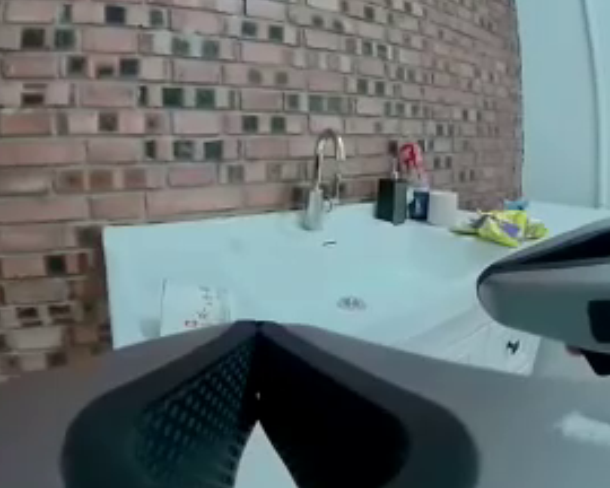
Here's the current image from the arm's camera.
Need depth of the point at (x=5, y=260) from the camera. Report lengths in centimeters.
~56.3 cm

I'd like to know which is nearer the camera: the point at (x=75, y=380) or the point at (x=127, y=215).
the point at (x=75, y=380)

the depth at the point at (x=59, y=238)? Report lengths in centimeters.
~61.5 cm

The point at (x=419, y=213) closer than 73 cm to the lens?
nope

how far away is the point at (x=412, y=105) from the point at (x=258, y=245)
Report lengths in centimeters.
~72.9 cm

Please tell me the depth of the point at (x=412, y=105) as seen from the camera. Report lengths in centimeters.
~108.1 cm

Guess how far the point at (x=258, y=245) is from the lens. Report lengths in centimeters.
~78.5 cm

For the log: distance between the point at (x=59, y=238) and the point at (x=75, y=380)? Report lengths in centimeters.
~71.6 cm

